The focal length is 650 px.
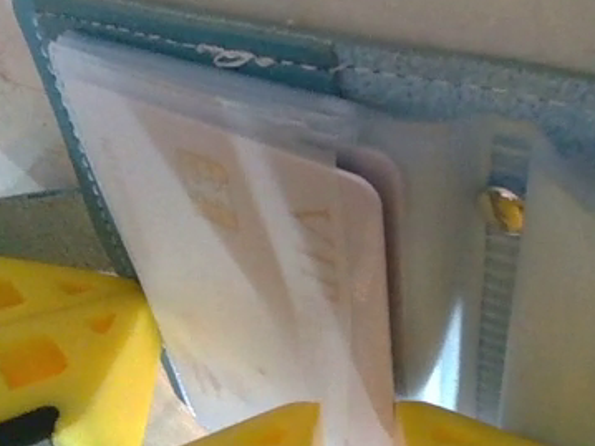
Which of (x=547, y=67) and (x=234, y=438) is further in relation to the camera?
(x=234, y=438)

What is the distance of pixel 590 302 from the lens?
6.1 centimetres

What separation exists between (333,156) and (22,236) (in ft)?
0.284

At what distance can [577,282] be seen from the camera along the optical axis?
0.200 feet

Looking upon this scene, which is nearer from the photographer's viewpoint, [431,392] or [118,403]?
[431,392]

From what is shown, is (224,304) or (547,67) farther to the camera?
(224,304)

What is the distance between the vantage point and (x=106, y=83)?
0.292ft

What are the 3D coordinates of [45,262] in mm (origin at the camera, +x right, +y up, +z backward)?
(-51, -8, -136)

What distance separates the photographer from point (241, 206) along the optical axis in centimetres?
8.5

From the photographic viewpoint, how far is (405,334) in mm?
81

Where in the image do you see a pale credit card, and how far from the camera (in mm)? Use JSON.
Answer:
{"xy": [302, 271], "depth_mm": 85}

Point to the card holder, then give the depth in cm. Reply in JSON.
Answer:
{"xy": [206, 38], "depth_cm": 8.0}

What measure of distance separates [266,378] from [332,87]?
2.27 inches

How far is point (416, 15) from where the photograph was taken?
0.065 m

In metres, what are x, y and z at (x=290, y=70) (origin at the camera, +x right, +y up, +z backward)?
(-0.001, 0.017, -0.073)

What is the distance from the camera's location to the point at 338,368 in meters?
0.093

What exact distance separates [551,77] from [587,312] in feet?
0.075

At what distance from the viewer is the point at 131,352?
0.395 feet

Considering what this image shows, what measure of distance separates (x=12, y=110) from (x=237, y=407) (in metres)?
0.072
